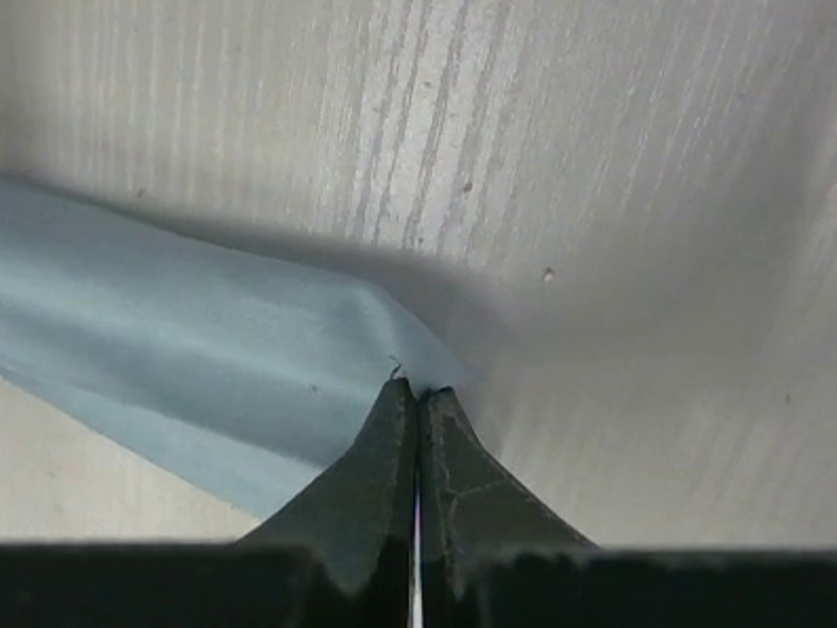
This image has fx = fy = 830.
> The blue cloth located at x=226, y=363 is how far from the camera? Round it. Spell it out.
seventeen centimetres
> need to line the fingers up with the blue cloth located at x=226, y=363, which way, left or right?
left
